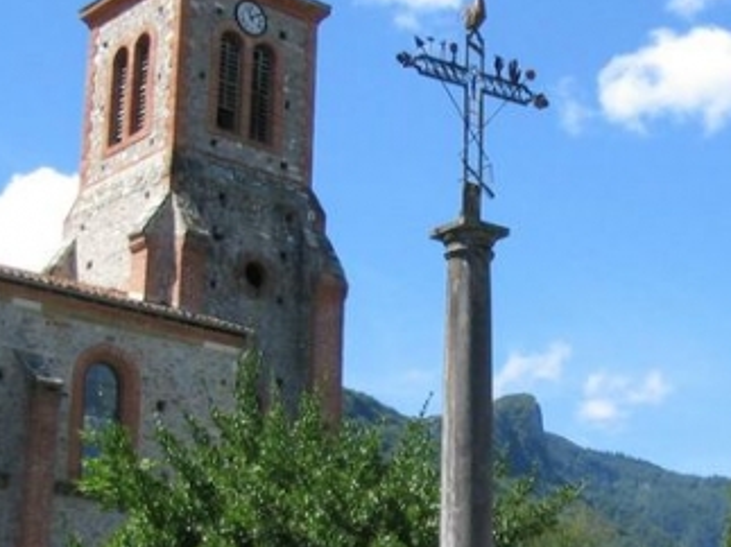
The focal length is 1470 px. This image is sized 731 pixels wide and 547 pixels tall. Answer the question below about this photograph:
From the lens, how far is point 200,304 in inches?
1432

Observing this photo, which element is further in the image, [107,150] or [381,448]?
[107,150]

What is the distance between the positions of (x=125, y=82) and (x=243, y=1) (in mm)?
3927

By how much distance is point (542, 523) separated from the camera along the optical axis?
52.7 feet

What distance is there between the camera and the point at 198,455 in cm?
1641

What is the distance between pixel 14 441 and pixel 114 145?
516 inches

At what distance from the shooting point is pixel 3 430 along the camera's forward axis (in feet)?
98.1

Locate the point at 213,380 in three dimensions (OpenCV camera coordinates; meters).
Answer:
(-3.38, 2.41, 33.03)

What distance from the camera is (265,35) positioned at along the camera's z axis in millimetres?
41759

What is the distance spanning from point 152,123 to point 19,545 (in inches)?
559

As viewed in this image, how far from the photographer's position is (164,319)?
32.7 metres

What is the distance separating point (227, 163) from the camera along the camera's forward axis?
39.6m

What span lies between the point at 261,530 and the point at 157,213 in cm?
2318

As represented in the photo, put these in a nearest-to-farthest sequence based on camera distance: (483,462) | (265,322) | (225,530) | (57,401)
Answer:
(483,462) → (225,530) → (57,401) → (265,322)

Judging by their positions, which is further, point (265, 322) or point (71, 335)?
point (265, 322)

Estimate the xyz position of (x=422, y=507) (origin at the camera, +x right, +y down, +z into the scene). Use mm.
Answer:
(581, 2420, 15044)

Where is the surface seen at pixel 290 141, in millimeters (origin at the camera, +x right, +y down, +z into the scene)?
(-2041, -3634, 41411)

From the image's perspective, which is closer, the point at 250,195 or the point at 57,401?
the point at 57,401

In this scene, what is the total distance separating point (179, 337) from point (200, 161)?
7.53 meters

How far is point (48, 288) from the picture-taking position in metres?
31.1

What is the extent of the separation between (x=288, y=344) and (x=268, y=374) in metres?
1.67

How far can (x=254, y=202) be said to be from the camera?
130ft

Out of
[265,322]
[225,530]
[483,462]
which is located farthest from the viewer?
[265,322]
